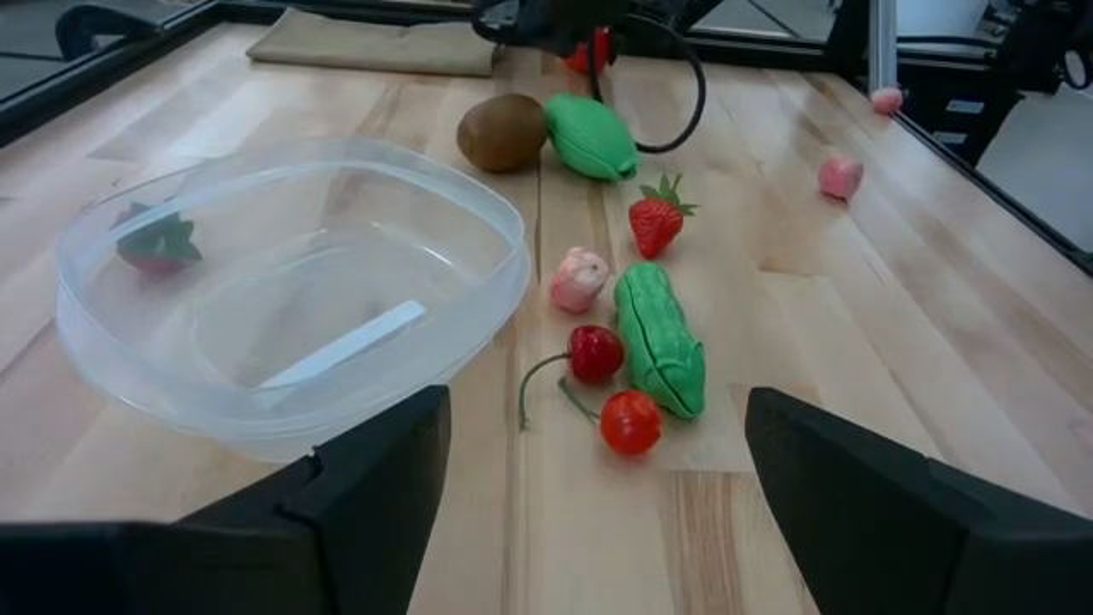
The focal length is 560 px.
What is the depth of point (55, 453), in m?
0.197
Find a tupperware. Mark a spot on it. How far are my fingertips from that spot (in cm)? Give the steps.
Where the fingertips would meet: pixel (603, 406), depth: about 11.0 cm
Tupperware: pixel (292, 281), depth: about 27.7 cm
Forward = object depth - fingertip depth = 27.7 - 11.0 = 16.7 cm
Right of the fingertips: about -14.0 cm
Down from the fingertips: about -3.3 cm
Straight-line distance = sqrt(forward^2 + right^2 + down^2) = sqrt(16.7^2 + (-14.0)^2 + (-3.3)^2) = 22.0 cm
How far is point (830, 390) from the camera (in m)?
0.241
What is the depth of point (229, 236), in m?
0.298
